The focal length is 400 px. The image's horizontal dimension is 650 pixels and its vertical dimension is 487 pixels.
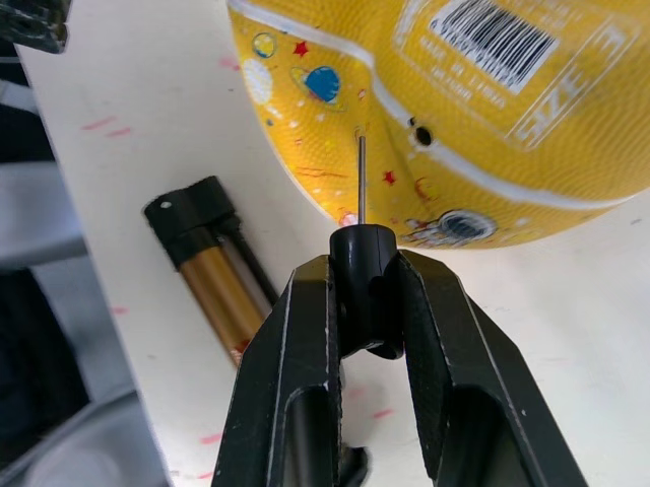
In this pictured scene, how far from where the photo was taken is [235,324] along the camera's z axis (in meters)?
0.205

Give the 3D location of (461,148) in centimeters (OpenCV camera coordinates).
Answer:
(3.9, -2.5, 11.2)

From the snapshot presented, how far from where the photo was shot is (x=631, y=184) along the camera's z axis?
10.6 cm

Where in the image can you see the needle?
(362, 179)

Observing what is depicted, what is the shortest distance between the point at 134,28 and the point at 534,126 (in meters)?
0.247

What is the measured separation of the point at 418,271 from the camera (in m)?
0.084

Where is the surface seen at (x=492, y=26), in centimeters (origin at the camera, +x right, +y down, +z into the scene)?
(4.1, -5.1, 9.6)

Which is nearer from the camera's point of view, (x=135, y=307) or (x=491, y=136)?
(x=491, y=136)

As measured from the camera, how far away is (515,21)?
0.093 meters

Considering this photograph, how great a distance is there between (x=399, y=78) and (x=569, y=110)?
0.047m

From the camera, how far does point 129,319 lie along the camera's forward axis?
24.3 cm

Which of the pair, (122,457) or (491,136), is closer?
(491,136)

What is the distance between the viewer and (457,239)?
142 mm

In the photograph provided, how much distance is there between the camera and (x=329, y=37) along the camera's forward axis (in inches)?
5.35

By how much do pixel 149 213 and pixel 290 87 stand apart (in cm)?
11.2

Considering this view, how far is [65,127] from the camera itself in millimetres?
250

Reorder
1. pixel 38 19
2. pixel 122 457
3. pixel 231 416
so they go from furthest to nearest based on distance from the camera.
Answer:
pixel 122 457
pixel 38 19
pixel 231 416

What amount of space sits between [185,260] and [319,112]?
107 millimetres
